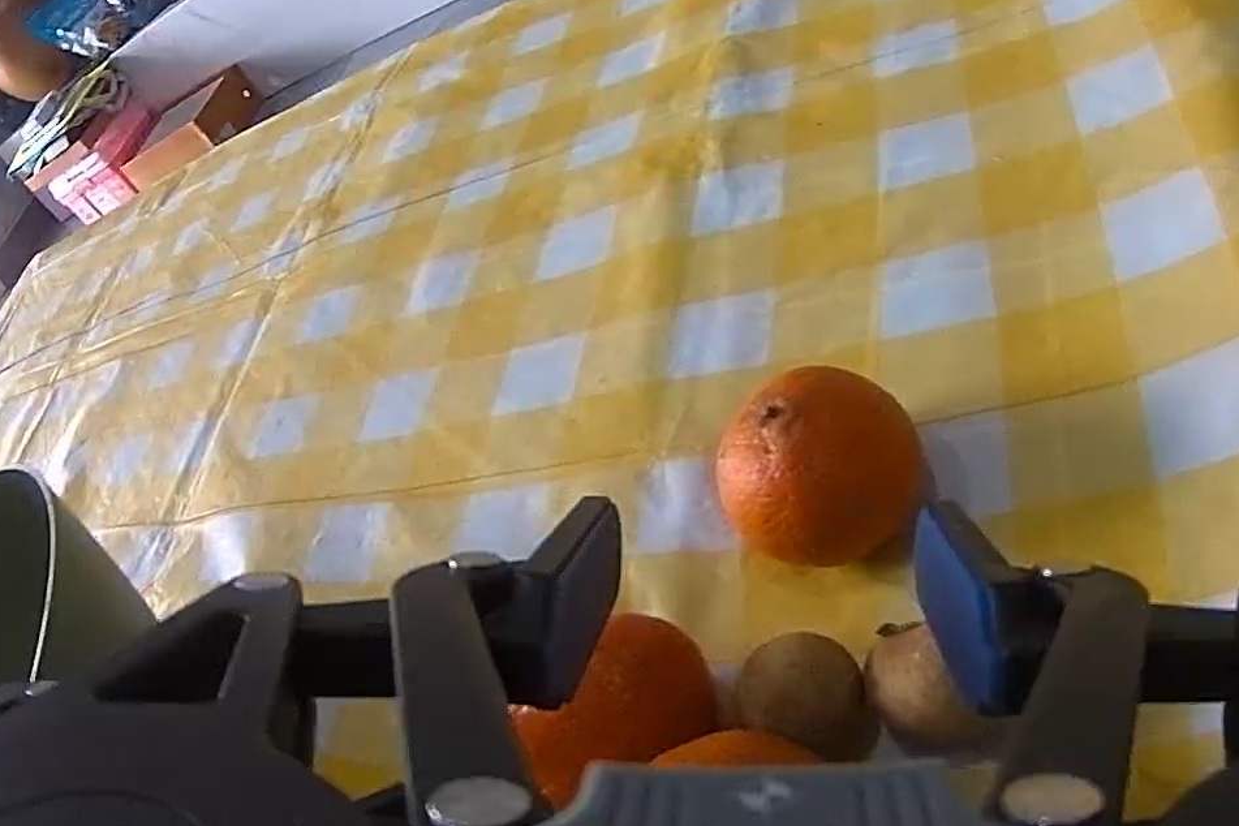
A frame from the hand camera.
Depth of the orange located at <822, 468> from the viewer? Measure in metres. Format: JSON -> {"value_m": 0.196}
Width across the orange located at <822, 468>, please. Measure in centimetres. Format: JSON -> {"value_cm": 4.4}
